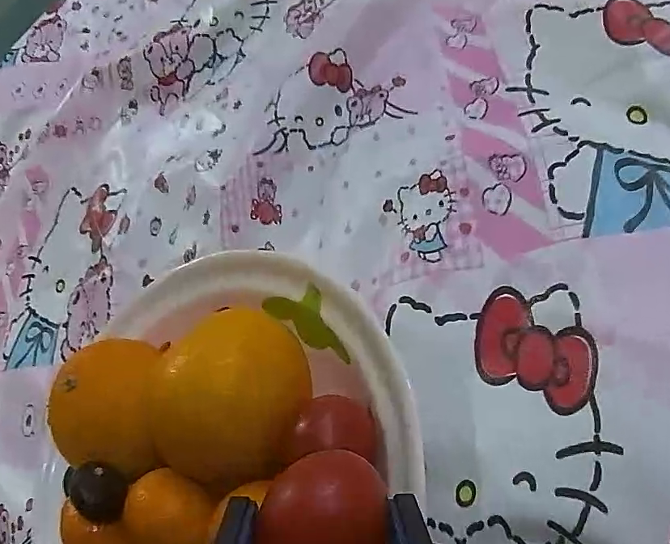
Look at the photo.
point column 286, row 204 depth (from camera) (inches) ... 8.8
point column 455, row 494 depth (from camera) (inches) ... 5.0
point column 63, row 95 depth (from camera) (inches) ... 15.8
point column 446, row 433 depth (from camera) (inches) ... 5.5
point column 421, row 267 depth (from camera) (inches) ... 6.8
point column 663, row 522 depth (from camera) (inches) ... 3.8
